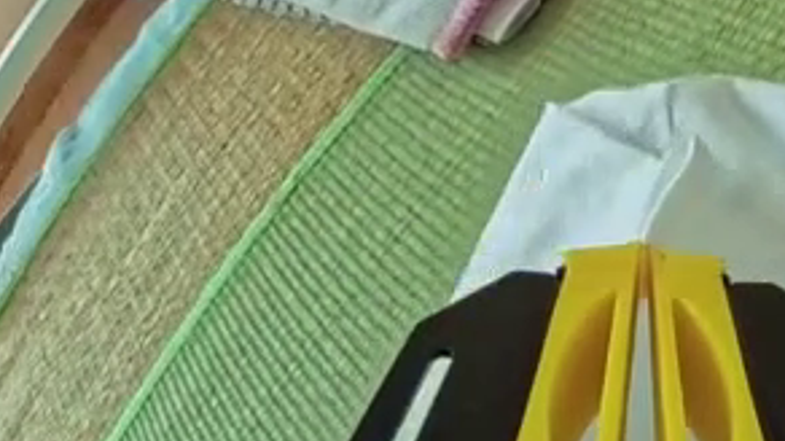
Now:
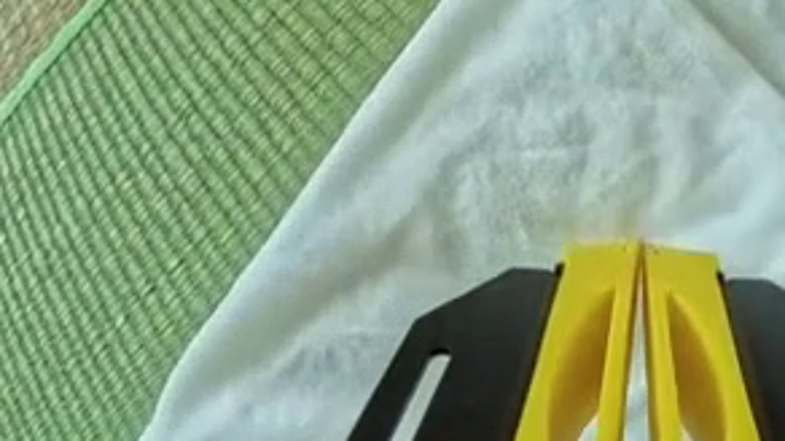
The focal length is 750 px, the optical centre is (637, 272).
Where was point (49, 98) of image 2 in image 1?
[225, 312]
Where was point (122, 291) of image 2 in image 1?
out of view
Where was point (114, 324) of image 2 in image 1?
out of view
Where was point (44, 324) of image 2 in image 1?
out of view
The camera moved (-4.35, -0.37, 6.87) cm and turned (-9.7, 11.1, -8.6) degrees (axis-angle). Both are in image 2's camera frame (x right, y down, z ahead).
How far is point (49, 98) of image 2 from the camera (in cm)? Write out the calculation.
In image 1: (225, 312)
Lens distortion: too large to triangulate
Depth ≈ 26.7 cm
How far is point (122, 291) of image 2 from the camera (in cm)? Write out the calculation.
In image 1: out of view, so can't triangulate
Depth ≈ 23.1 cm
